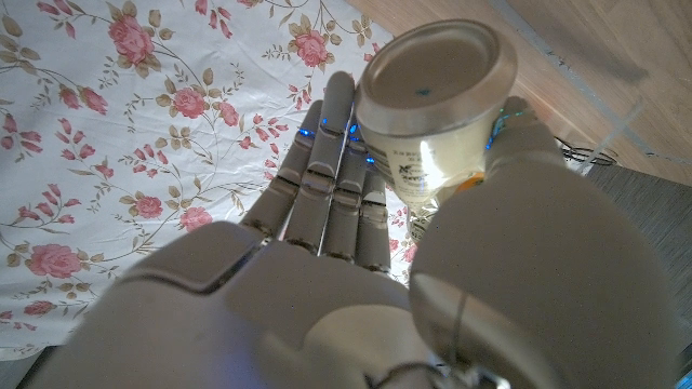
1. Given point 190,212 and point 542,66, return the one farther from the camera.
point 190,212
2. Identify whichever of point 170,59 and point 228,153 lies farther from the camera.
point 228,153
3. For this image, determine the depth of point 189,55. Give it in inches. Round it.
16 inches
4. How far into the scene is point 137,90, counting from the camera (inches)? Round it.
16 inches
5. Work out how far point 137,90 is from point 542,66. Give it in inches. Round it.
25 inches
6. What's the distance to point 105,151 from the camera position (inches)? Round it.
17 inches
